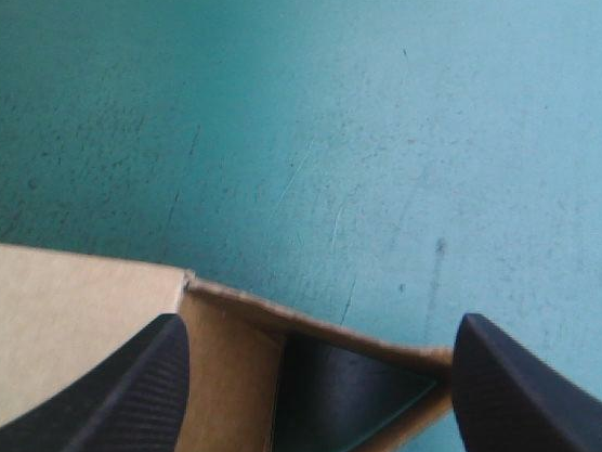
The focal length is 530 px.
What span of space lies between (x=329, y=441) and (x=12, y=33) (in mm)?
406

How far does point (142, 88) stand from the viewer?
419 mm

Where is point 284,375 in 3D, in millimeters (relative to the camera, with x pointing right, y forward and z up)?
(-11, 348, -96)

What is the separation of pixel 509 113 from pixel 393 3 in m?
0.12

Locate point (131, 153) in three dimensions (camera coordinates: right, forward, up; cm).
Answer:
(-12.8, 40.7, 5.5)

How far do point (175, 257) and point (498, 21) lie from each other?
288mm

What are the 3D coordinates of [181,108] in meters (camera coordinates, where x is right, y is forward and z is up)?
(-0.092, 0.410, 0.090)

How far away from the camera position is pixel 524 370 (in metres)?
0.09

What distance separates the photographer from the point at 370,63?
394 millimetres

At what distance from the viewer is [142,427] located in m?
0.10

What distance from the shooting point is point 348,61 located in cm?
39.7

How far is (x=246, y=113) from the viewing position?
0.40 m

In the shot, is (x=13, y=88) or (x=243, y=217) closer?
(x=243, y=217)

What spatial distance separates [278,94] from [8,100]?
221 mm

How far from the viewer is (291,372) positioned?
0.35 meters

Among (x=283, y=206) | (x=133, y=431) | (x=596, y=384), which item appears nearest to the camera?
(x=133, y=431)

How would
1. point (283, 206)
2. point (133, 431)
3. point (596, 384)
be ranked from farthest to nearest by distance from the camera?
point (283, 206) → point (596, 384) → point (133, 431)

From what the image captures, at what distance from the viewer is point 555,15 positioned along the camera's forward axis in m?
0.38

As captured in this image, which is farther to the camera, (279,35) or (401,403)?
(279,35)

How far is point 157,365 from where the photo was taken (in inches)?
3.99

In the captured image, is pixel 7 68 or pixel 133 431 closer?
pixel 133 431

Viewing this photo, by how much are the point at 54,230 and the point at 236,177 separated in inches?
5.55

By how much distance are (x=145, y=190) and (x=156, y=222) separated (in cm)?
2.7
